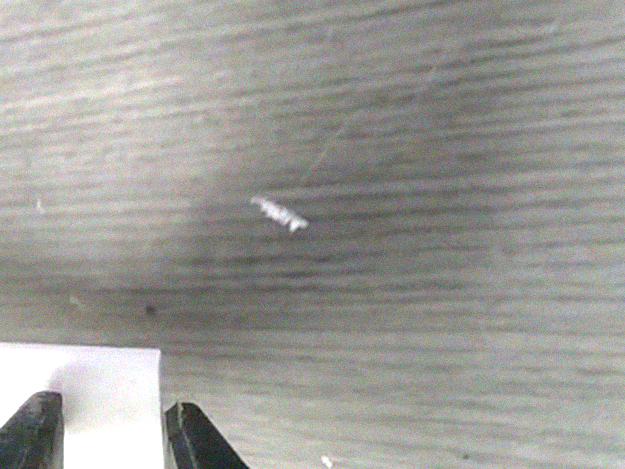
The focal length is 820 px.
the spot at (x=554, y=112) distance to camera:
4.6 inches
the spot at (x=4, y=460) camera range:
3.9 inches
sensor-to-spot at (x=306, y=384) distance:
5.9 inches
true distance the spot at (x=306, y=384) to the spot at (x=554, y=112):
2.4 inches
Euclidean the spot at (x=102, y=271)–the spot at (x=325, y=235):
1.8 inches
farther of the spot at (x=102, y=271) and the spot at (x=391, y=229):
the spot at (x=102, y=271)
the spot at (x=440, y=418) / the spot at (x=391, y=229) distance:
1.4 inches
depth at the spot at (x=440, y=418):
5.7 inches
